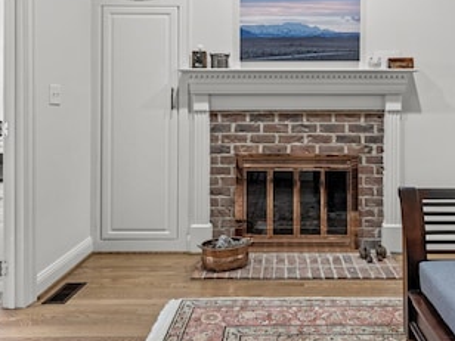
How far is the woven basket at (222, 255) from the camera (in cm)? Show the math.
Edges: (200, 257), (249, 254)
Physical span ≈ 33.7 cm
Span in pixels = √((249 − 200)² + (257 − 254)²) = 49 px
Focal length ≈ 450 px
Depth = focal length × physical span / span in pixels = 450 × 33.7 / 49 = 309.5 cm
